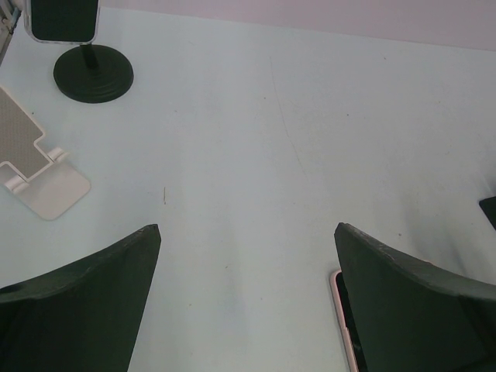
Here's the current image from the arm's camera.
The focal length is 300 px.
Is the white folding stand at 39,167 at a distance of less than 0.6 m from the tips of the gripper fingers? Yes.
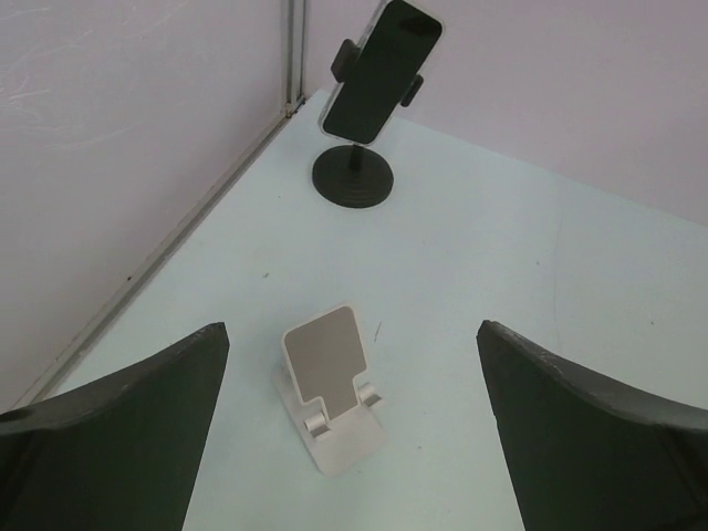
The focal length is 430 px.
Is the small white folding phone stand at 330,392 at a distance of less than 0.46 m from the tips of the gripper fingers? Yes.
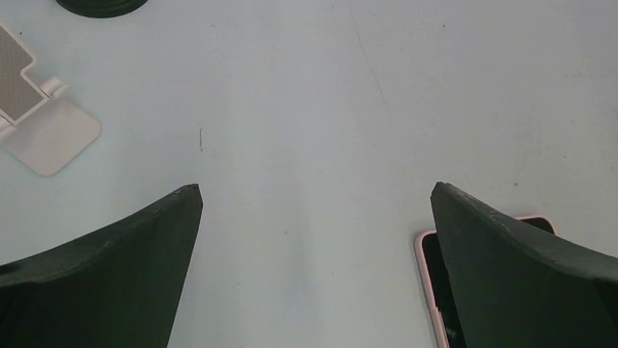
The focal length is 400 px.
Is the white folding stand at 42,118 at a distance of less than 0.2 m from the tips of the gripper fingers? No.
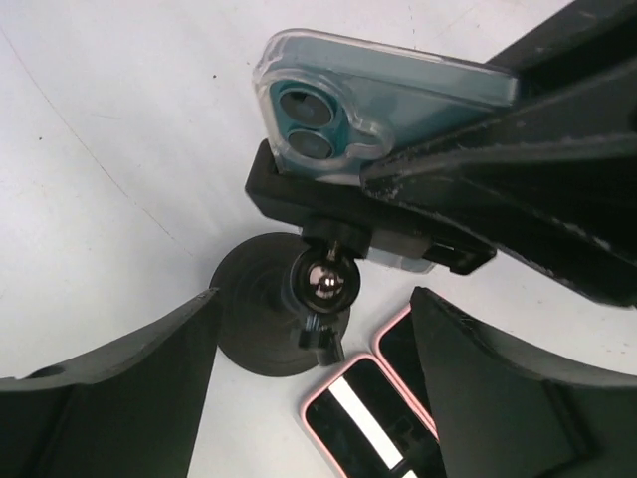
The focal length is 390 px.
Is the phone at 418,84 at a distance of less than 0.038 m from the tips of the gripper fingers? No.
